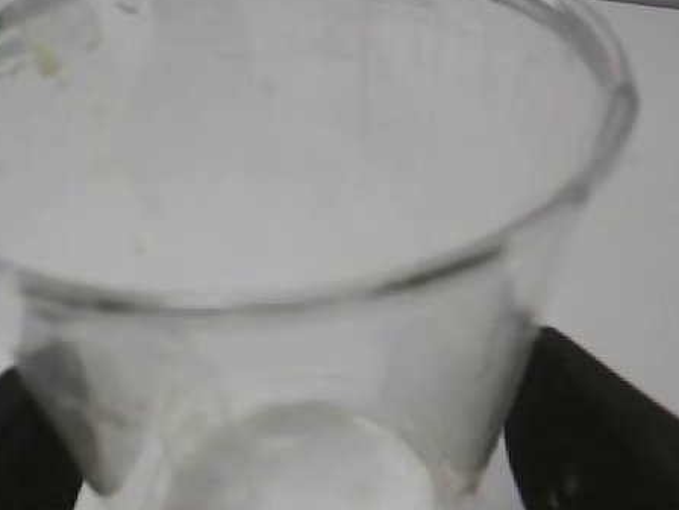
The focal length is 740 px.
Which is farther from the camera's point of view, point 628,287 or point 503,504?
point 628,287

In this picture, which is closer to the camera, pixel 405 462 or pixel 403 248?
pixel 405 462

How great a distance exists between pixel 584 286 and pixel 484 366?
0.04m

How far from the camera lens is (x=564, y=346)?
117mm

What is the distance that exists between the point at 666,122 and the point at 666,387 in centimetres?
10.5

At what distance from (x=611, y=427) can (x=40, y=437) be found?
0.07m

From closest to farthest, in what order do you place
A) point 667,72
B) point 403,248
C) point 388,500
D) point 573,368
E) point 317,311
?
point 573,368 < point 388,500 < point 317,311 < point 403,248 < point 667,72

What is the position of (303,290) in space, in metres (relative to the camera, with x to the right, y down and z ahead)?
(-0.009, 0.009, 0.179)

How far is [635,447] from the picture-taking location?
0.290 ft

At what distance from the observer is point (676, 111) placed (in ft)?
0.77

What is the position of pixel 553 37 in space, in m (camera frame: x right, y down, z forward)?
(0.078, -0.079, 0.275)

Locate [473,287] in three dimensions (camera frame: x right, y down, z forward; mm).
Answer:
(32, 8, 179)

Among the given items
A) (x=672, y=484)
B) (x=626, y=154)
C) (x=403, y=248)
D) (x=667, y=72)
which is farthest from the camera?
(x=667, y=72)

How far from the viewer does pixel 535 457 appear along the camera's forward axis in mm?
114

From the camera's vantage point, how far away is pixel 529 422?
116mm

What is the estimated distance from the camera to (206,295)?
0.18 meters

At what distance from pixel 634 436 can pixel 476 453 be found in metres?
0.06

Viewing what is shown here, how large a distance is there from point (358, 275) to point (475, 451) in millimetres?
53

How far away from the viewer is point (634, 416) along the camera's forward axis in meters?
0.10

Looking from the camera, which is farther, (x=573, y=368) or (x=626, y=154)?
(x=626, y=154)

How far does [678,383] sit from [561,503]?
64mm

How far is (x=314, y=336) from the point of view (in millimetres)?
168

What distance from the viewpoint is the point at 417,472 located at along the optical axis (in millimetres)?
143
